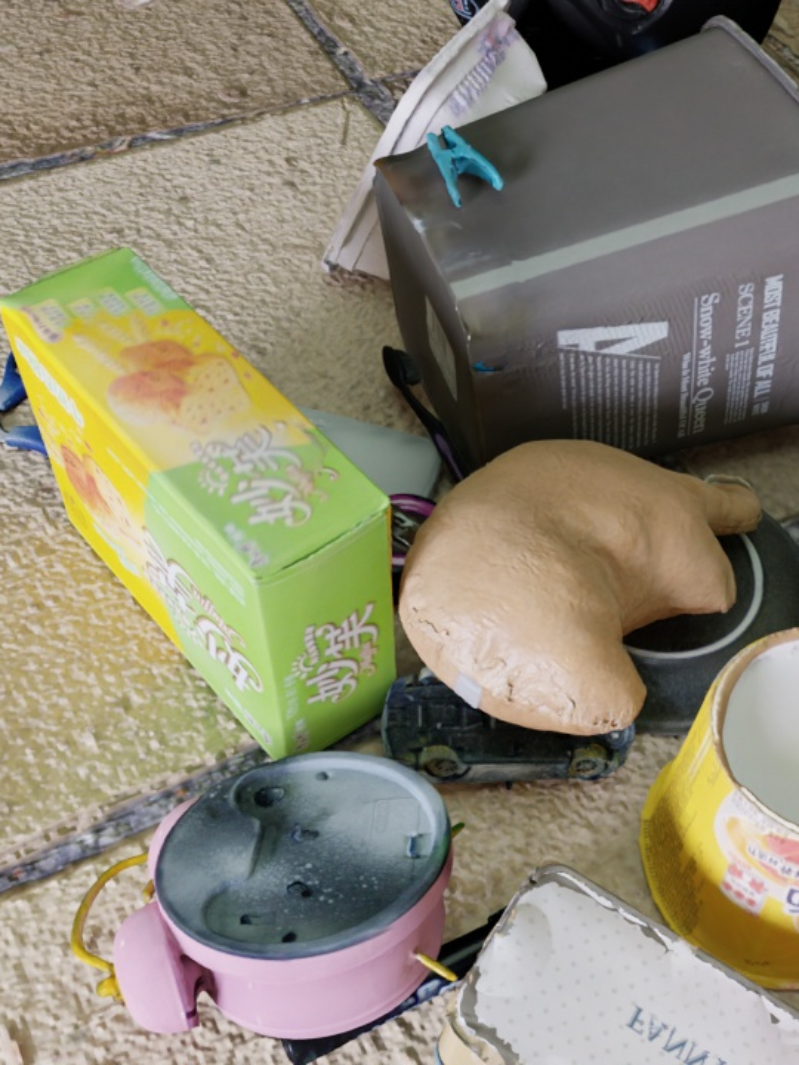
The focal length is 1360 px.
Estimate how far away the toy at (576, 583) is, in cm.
66.5
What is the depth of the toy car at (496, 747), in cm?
64.6
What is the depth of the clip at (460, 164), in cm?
68.1
